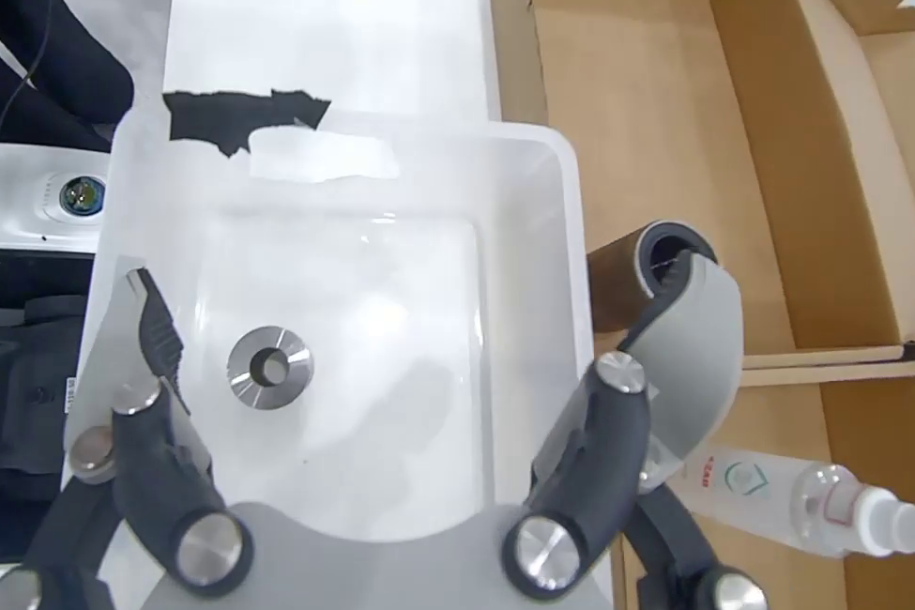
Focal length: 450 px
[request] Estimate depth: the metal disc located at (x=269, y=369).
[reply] 20.7 cm.
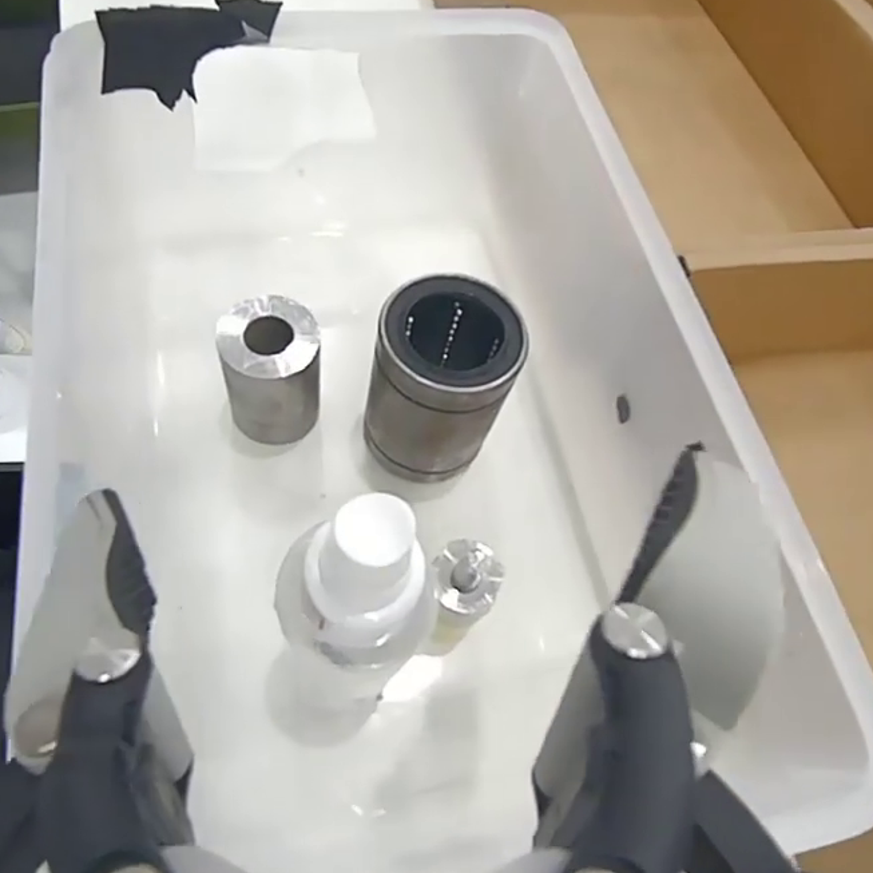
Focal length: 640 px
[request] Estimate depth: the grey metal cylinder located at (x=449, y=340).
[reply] 24.2 cm.
